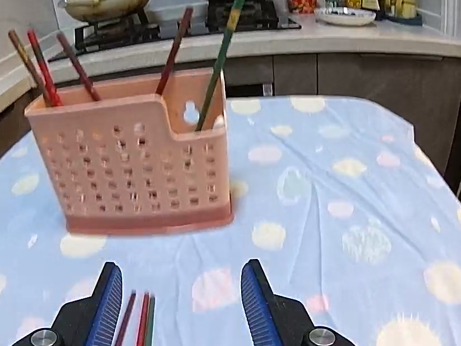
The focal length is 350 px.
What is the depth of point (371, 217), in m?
0.32
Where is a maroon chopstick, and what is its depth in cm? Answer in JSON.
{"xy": [186, 17], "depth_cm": 30.0}
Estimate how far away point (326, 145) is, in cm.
45.2
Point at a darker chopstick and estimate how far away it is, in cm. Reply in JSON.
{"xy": [12, 35], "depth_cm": 30.7}
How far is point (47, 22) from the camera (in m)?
1.25
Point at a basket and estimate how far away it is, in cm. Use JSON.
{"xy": [124, 159], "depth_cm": 31.4}
